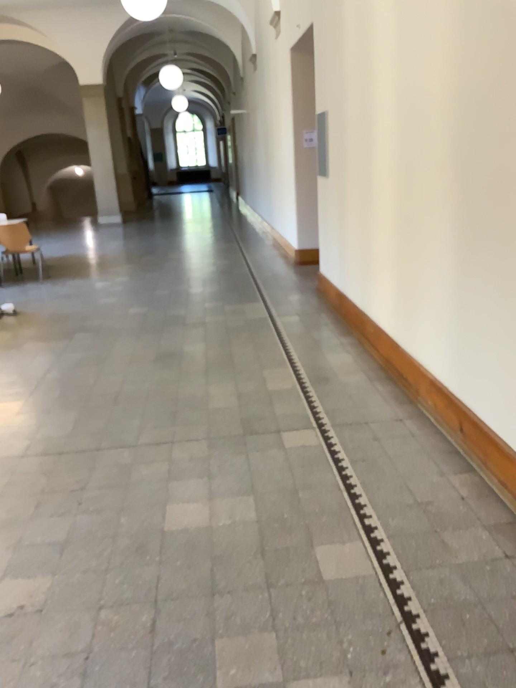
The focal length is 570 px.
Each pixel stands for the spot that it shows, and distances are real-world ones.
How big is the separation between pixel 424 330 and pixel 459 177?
98 cm

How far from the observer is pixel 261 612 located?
197 centimetres

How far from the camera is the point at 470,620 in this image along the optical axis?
6.13 feet

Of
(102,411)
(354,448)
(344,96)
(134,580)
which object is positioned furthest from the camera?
(344,96)

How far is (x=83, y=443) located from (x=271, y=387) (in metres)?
1.27

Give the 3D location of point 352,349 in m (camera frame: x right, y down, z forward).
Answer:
(0.75, 0.10, 4.50)

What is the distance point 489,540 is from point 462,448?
2.22 feet

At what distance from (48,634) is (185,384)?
2.17 meters

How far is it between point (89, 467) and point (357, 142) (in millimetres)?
3098

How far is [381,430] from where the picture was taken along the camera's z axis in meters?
3.16

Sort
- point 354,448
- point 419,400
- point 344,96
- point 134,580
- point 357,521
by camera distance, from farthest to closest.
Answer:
point 344,96, point 419,400, point 354,448, point 357,521, point 134,580

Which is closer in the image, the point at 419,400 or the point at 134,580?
the point at 134,580

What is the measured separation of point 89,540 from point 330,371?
216 centimetres

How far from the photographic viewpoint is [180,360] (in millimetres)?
4457

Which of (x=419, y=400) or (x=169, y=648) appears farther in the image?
(x=419, y=400)

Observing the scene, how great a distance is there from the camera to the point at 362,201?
4.40m

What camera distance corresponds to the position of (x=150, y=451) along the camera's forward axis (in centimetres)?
310

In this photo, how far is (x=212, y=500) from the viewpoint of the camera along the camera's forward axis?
2.64 metres

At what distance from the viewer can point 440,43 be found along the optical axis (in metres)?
2.81

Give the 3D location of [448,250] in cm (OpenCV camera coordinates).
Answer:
(98, -44, 293)

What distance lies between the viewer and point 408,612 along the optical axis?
1.91 metres

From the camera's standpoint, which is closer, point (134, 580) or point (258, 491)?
point (134, 580)

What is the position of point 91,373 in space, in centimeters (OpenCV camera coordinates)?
(-123, 28, 428)
